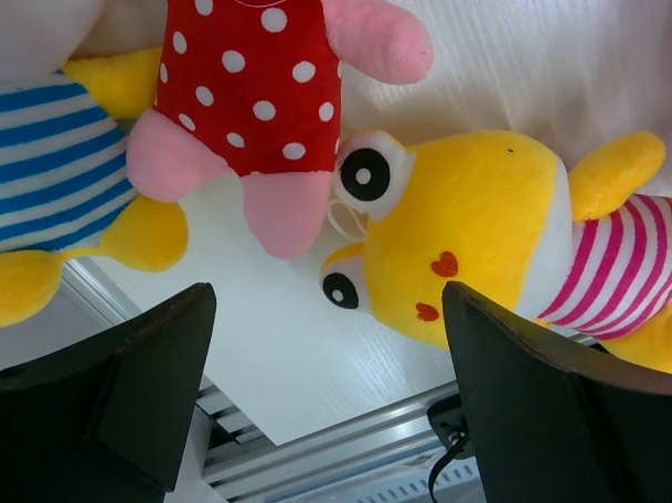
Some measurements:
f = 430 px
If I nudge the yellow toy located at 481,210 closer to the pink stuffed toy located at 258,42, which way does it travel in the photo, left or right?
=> Left.
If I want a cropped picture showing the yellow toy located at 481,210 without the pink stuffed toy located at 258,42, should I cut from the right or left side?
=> Left.
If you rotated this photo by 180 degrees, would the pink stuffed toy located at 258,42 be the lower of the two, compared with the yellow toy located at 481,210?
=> Yes.
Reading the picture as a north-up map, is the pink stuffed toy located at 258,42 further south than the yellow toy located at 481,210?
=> No.
